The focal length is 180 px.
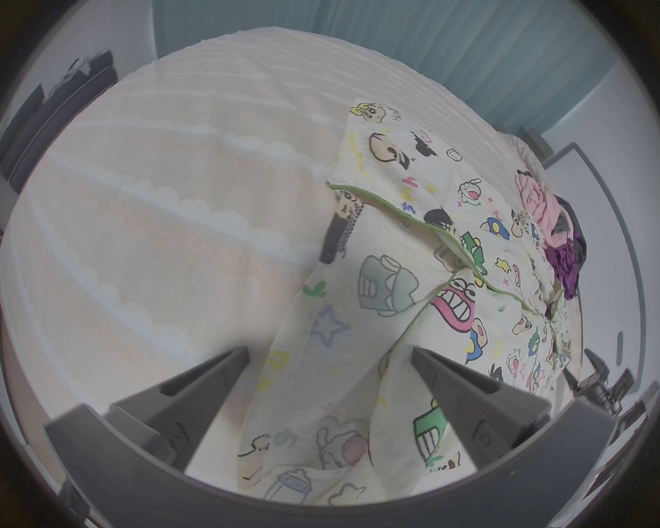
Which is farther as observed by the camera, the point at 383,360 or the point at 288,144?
the point at 288,144

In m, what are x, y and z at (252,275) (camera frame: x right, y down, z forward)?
(-0.044, 0.006, 0.097)

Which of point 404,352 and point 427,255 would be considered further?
point 427,255

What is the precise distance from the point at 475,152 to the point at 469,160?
0.100m

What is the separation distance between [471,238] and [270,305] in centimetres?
18.9

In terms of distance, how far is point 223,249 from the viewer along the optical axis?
96mm

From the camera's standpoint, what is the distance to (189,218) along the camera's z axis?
95 millimetres

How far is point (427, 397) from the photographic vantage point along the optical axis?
7.8 centimetres

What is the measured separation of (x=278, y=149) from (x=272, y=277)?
108 mm

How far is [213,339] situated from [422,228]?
166mm

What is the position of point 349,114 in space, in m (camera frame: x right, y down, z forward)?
(0.024, -0.178, 0.173)

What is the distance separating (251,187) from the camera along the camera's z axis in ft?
0.372

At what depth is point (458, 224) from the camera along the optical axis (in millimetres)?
148

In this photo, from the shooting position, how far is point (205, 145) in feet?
0.375

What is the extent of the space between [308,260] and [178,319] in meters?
0.083

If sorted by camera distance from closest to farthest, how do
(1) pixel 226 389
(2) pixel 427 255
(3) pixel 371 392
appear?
1. (1) pixel 226 389
2. (3) pixel 371 392
3. (2) pixel 427 255

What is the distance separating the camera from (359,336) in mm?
98

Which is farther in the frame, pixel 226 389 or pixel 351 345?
pixel 351 345

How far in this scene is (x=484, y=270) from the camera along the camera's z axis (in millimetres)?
143

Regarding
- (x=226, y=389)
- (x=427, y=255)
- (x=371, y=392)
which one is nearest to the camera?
(x=226, y=389)

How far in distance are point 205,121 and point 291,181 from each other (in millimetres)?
123

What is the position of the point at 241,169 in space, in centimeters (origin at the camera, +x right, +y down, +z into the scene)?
(-6.6, -7.1, 11.6)

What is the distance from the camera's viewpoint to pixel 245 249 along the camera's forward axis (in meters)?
0.100
